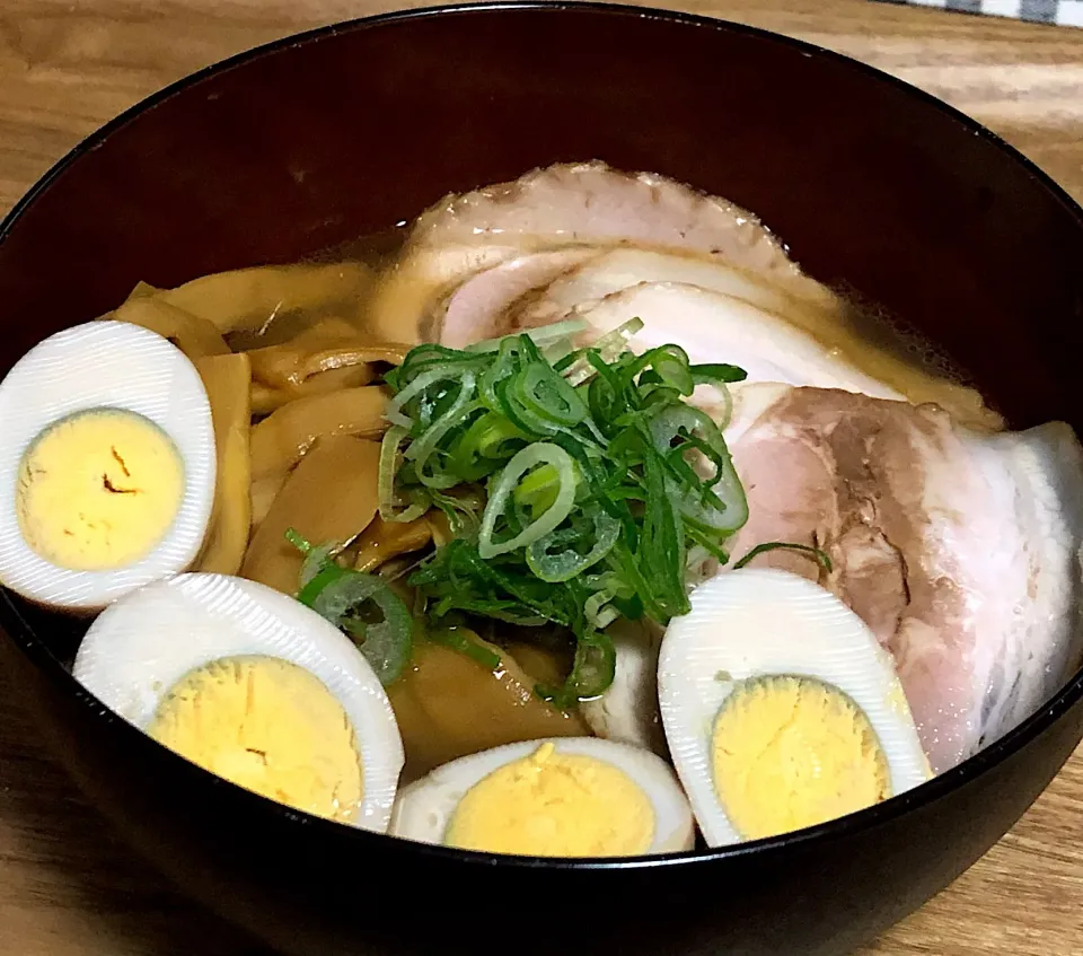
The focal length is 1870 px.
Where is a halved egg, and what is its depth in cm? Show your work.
Position in the image: (249, 693)
Edge pixels: (103, 612), (398, 774)
Span in the image = sqrt((398 - 103)^2 + (774 - 612)^2) = 337 px
Physical span: about 5.2 cm
Depth = focal length * physical span / span in the image = 1870 * 5.2 / 337 = 28.9 cm
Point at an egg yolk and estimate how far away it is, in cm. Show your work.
Position in the image: (266, 733)
Edge pixels: (174, 687), (361, 780)
Span in the image = sqrt((361 - 174)^2 + (780 - 687)^2) = 209 px
Physical span: about 3.2 cm
Depth = focal length * physical span / span in the image = 1870 * 3.2 / 209 = 28.6 cm
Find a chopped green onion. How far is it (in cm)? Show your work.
Position in the image: (563, 484)
Edge pixels: (390, 417), (725, 552)
Span in the image = sqrt((725 - 390)^2 + (552 - 417)^2) = 361 px
Physical span: about 6.2 cm
Depth = focal length * physical span / span in the image = 1870 * 6.2 / 361 = 32.1 cm
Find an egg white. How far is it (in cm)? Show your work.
Position in the image: (235, 630)
Edge pixels: (104, 612), (397, 725)
Span in the image = sqrt((397 - 104)^2 + (725 - 612)^2) = 314 px
Physical span: about 5.0 cm
Depth = focal length * physical span / span in the image = 1870 * 5.0 / 314 = 29.8 cm
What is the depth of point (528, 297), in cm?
37.5
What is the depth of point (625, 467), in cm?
31.8
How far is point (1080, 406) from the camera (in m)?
0.346
